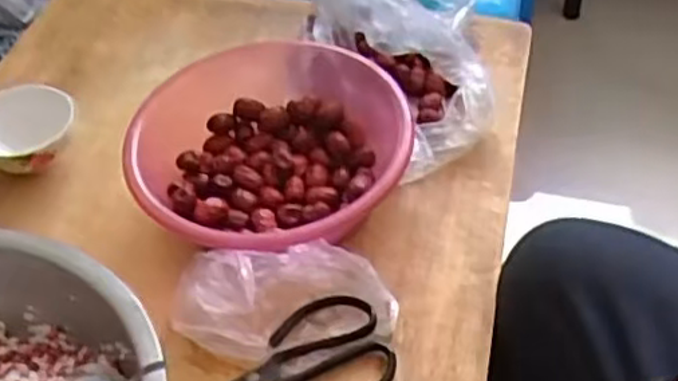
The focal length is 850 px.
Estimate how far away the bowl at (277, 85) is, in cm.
71.7
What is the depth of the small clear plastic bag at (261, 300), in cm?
63.0
